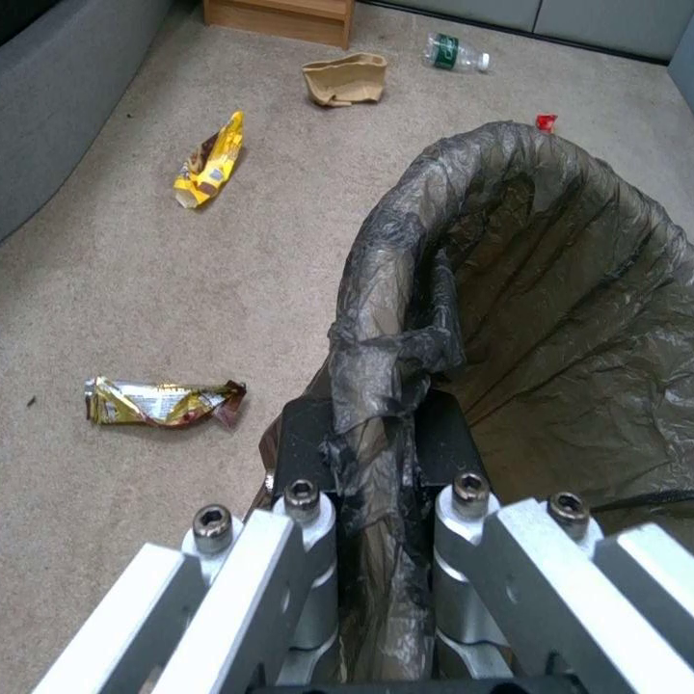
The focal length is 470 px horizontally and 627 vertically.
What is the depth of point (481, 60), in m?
1.216
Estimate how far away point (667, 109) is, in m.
1.208
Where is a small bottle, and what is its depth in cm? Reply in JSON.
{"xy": [455, 52], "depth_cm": 118.7}
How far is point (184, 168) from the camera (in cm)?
81.5
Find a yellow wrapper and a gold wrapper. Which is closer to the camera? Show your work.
Yellow wrapper: pixel (211, 165), depth ≈ 83.5 cm
Gold wrapper: pixel (163, 402), depth ≈ 56.1 cm
Comparison: 56.1 < 83.5
Closer: gold wrapper
